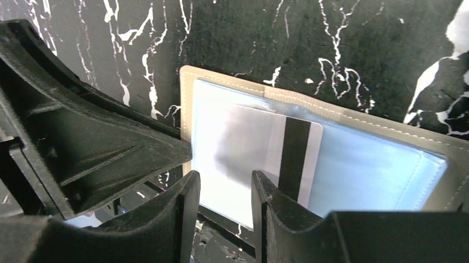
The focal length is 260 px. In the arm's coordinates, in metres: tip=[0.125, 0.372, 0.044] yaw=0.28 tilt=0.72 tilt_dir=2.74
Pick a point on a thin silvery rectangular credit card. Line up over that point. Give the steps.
Thin silvery rectangular credit card: at (250, 139)
Going straight down, the gripper lands at: (245, 160)
Error right in the picture ≈ 0.003 m
Error up in the picture ≈ 0.015 m
Picture right, in the arm's axes = (cos(yaw), sin(yaw)) = (cos(0.28), sin(0.28)) = (0.961, 0.276)
Picture up, in the arm's axes = (-sin(yaw), cos(yaw)) = (-0.276, 0.961)
Move = error right × picture right + error up × picture up = 0.003 × (0.961, 0.276) + 0.015 × (-0.276, 0.961) = (-0.001, 0.015) m
New position = tip + move = (0.125, 0.372) + (-0.001, 0.015) = (0.124, 0.387) m
Length of the move = √((-0.001)² + 0.015²) = 0.015 m
Already lined up (within 0.02 m)? 0.015 < 0.02, so yes
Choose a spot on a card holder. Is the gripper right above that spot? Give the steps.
Card holder: at (392, 166)
Going straight down, the gripper lands at: (245, 160)
Error right in the picture ≈ 0.080 m
Error up in the picture ≈ 0.018 m, after correcting for the viewing angle (in raw pixels, the point is below the landing spot)
Picture right, in the arm's axes = (cos(yaw), sin(yaw)) = (cos(0.28), sin(0.28)) = (0.961, 0.276)
Picture up, in the arm's axes = (-sin(yaw), cos(yaw)) = (-0.276, 0.961)
Move = error right × picture right + error up × picture up = 0.080 × (0.961, 0.276) + 0.018 × (-0.276, 0.961) = (0.072, 0.039) m
New position = tip + move = (0.125, 0.372) + (0.072, 0.039) = (0.197, 0.411) m
Length of the move = √(0.072² + 0.039²) = 0.082 m
Lined up (within 0.02 m)? 0.082 ≥ 0.02, so no
